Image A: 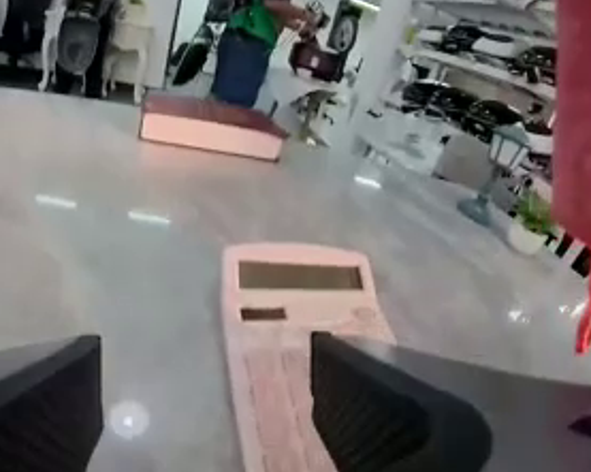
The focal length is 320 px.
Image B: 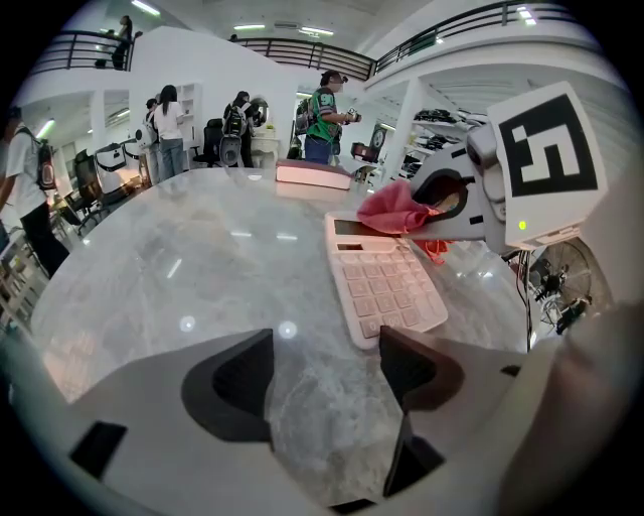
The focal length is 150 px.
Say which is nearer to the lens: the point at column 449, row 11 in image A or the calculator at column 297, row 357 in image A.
The calculator at column 297, row 357 in image A.
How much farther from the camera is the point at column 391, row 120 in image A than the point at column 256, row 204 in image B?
224.4 cm.
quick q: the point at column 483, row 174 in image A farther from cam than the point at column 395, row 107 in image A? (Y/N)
N.
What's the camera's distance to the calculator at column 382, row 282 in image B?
13.8 cm.
